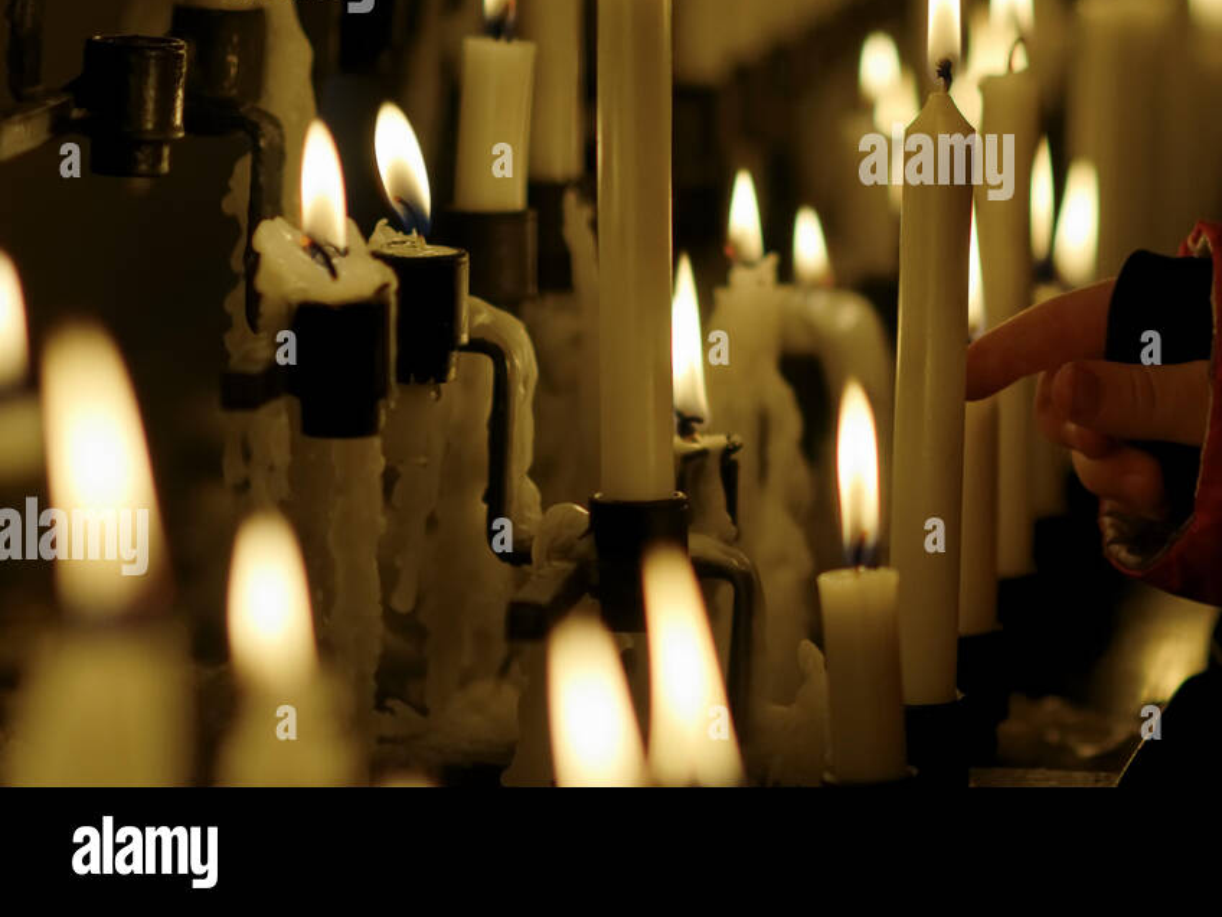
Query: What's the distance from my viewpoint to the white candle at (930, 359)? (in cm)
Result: 68.8 centimetres
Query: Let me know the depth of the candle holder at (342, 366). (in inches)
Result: 25.4 inches
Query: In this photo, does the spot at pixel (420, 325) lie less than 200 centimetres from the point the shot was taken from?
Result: yep
